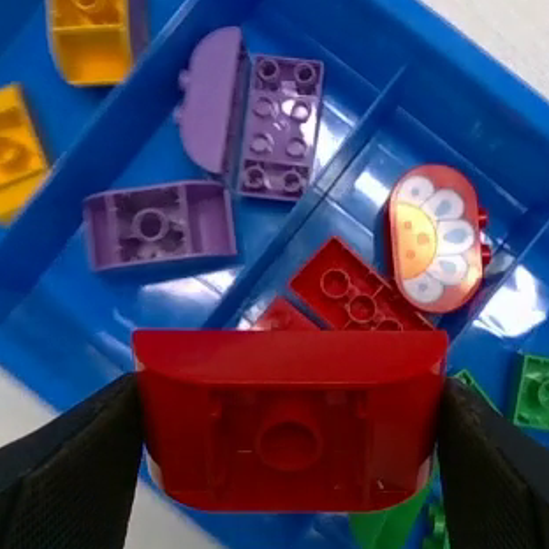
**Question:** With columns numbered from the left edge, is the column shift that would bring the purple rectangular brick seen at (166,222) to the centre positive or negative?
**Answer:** positive

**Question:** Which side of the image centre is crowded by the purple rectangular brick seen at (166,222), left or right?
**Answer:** left

